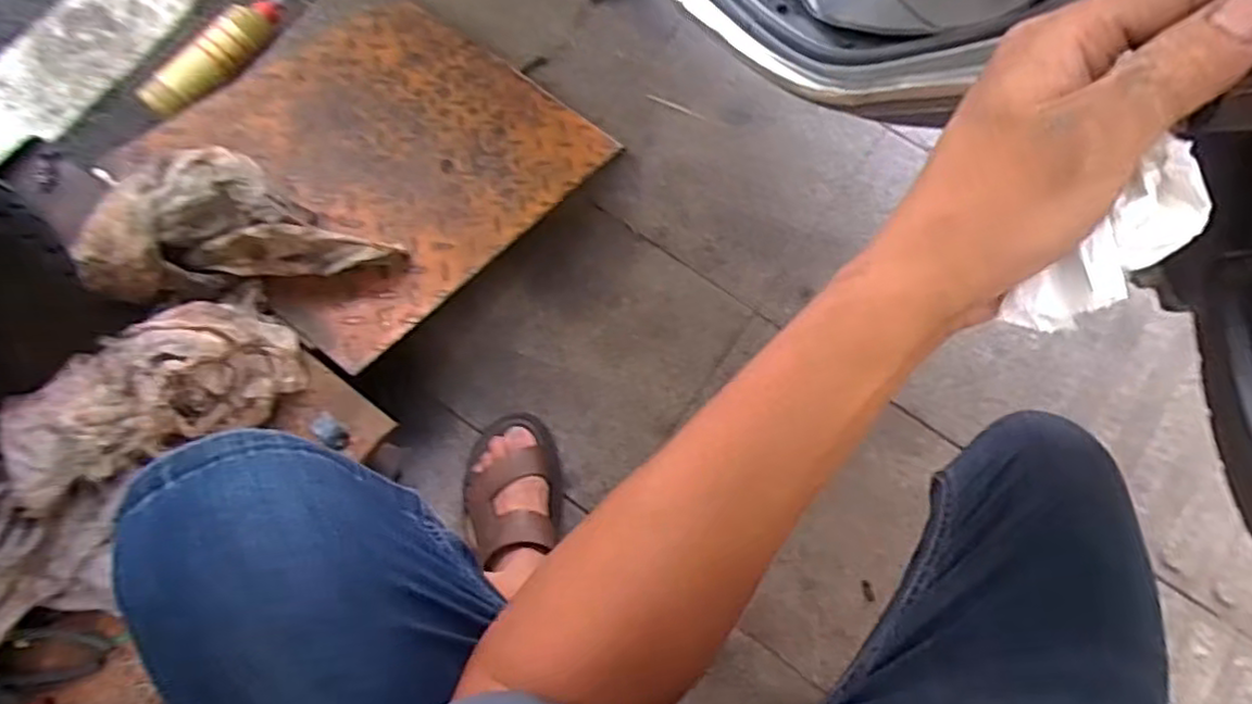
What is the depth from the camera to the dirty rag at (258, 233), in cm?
69.8
